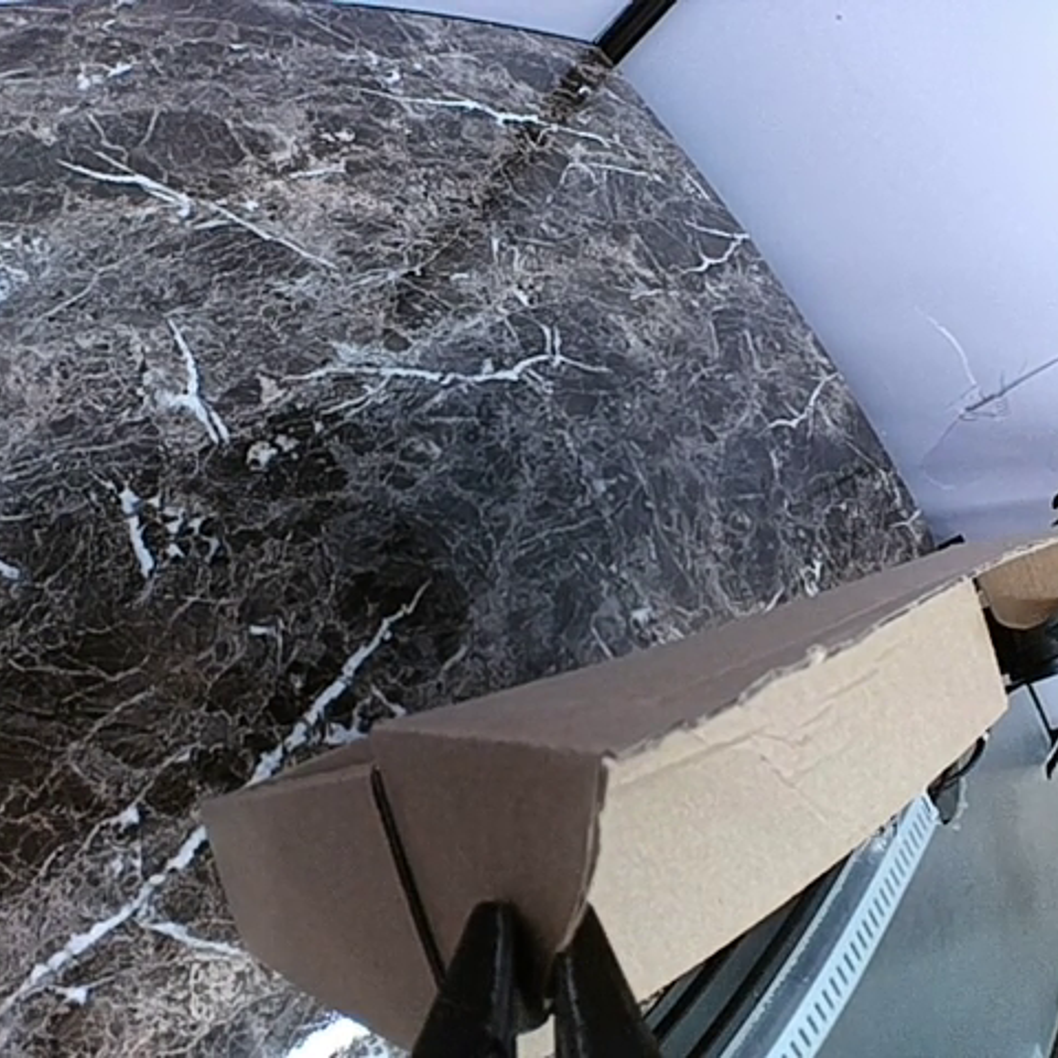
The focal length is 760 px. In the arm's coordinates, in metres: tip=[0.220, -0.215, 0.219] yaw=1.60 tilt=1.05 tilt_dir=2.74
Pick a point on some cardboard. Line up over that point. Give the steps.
Cardboard: pixel (668, 787)
Going straight down, the gripper lands at: (214, 897)
Gap right in the picture ~ 0.048 m
Gap up in the picture ~ 0.028 m
Picture right, in the arm's axes = (cos(yaw), sin(yaw)) = (cos(1.60), sin(1.60)) = (-0.029, 1.000)
Picture up, in the arm's axes = (-sin(yaw), cos(yaw)) = (-1.000, -0.029)
Move = gap right * picture right + gap up * picture up = 0.048 * (-0.029, 1.000) + 0.028 * (-1.000, -0.029) = (-0.029, 0.047) m
Goal = tip + move = (0.220, -0.215) + (-0.029, 0.047) = (0.191, -0.168) m
Distance to move = sqrt((-0.029)**2 + 0.047**2) = 0.055 m
Lined up before moving (within 0.02 m)? 0.055 >= 0.02, so no
